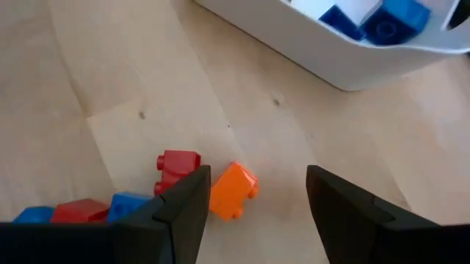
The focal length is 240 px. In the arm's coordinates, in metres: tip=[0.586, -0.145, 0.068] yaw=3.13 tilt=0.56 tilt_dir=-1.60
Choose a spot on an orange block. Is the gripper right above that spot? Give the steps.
Orange block: at (231, 191)
Going straight down, the gripper lands at: (252, 174)
Offset right in the image: about -0.012 m
Offset up in the image: about -0.010 m
Image right, in the arm's axes = (cos(yaw), sin(yaw)) = (cos(3.13), sin(3.13)) = (-1.000, 0.012)
Image up, in the arm's axes = (-sin(yaw), cos(yaw)) = (-0.012, -1.000)
Move = offset right * image right + offset up * image up = -0.012 * (-1.000, 0.012) + (-0.010) * (-0.012, -1.000) = (0.012, 0.010) m
Target = tip + move = (0.586, -0.145) + (0.012, 0.010) = (0.598, -0.135) m
Length of the move = sqrt(0.012^2 + 0.010^2) = 0.016 m
Lined up (within 0.02 m)? 0.016 < 0.02, so yes
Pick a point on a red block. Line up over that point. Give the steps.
Red block: at (176, 168)
Going straight down, the gripper lands at: (252, 174)
Offset right in the image: about -0.046 m
Offset up in the image: about 0.003 m
Image right, in the arm's axes = (cos(yaw), sin(yaw)) = (cos(3.13), sin(3.13)) = (-1.000, 0.012)
Image up, in the arm's axes = (-sin(yaw), cos(yaw)) = (-0.012, -1.000)
Move = offset right * image right + offset up * image up = -0.046 * (-1.000, 0.012) + 0.003 * (-0.012, -1.000) = (0.046, -0.004) m
Target = tip + move = (0.586, -0.145) + (0.046, -0.004) = (0.632, -0.149) m
Length of the move = sqrt(0.046^2 + (-0.004)^2) = 0.046 m
Lined up before moving (within 0.02 m)? 0.046 >= 0.02, so no
